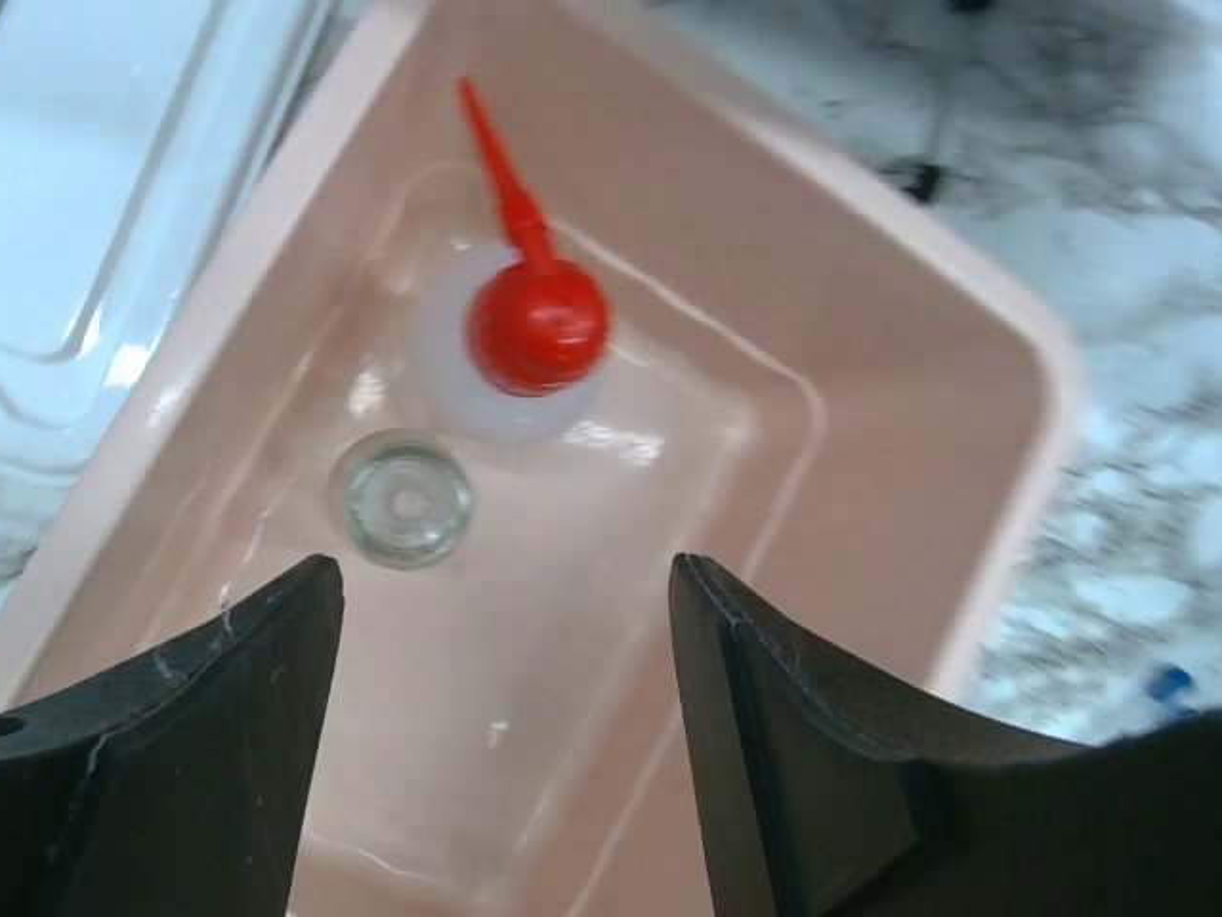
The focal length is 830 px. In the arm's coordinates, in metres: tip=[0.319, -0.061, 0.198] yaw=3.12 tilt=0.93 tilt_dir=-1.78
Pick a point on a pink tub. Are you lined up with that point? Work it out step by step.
Pink tub: at (955, 287)
Spot straight below the gripper: (413, 530)
Offset right in the picture ≈ 0.128 m
Offset up in the picture ≈ 0.069 m
Picture right, in the arm's axes = (cos(yaw), sin(yaw)) = (cos(3.12), sin(3.12)) = (-1.000, 0.022)
Picture up, in the arm's axes = (-sin(yaw), cos(yaw)) = (-0.022, -1.000)
Move = offset right * picture right + offset up * picture up = 0.128 * (-1.000, 0.022) + 0.069 * (-0.022, -1.000) = (-0.130, -0.066) m
Goal = tip + move = (0.319, -0.061) + (-0.130, -0.066) = (0.189, -0.127) m
Length of the move = sqrt((-0.130)^2 + (-0.066)^2) = 0.146 m
Lined up (within 0.02 m)? 0.146 >= 0.02, so no
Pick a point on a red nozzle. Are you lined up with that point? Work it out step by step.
Red nozzle: at (533, 331)
Spot straight below the gripper: (413, 530)
Offset right in the picture ≈ 0.012 m
Offset up in the picture ≈ 0.050 m
Picture right, in the arm's axes = (cos(yaw), sin(yaw)) = (cos(3.12), sin(3.12)) = (-1.000, 0.022)
Picture up, in the arm's axes = (-sin(yaw), cos(yaw)) = (-0.022, -1.000)
Move = offset right * picture right + offset up * picture up = 0.012 * (-1.000, 0.022) + 0.050 * (-0.022, -1.000) = (-0.013, -0.050) m
Goal = tip + move = (0.319, -0.061) + (-0.013, -0.050) = (0.306, -0.111) m
Length of the move = sqrt((-0.013)^2 + (-0.050)^2) = 0.052 m
Lined up (within 0.02 m)? 0.052 >= 0.02, so no
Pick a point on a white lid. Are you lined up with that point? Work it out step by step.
White lid: at (20, 191)
Spot straight below the gripper: (413, 530)
Offset right in the picture ≈ -0.136 m
Offset up in the picture ≈ 0.116 m
Picture right, in the arm's axes = (cos(yaw), sin(yaw)) = (cos(3.12), sin(3.12)) = (-1.000, 0.022)
Picture up, in the arm's axes = (-sin(yaw), cos(yaw)) = (-0.022, -1.000)
Move = offset right * picture right + offset up * picture up = -0.136 * (-1.000, 0.022) + 0.116 * (-0.022, -1.000) = (0.133, -0.119) m
Goal = tip + move = (0.319, -0.061) + (0.133, -0.119) = (0.452, -0.180) m
Length of the move = sqrt(0.133^2 + (-0.119)^2) = 0.178 m
Lined up (within 0.02 m)? 0.178 >= 0.02, so no
